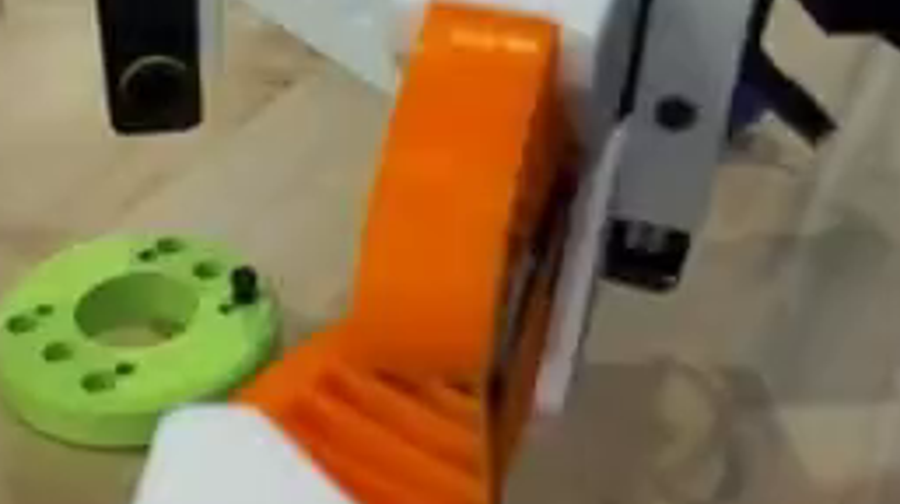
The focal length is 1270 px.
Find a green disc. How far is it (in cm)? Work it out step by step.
Location: (131, 334)
Edge pixels: (13, 407), (240, 261)
Span in the image = √((240 - 13)² + (407 - 261)²) = 270 px
Actual span ≈ 8.6 cm
Depth = focal length × actual span / span in the image = 1270 × 8.6 / 270 = 40.5 cm
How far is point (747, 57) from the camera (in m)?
0.240
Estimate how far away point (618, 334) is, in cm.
44.4
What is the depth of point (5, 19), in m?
0.601
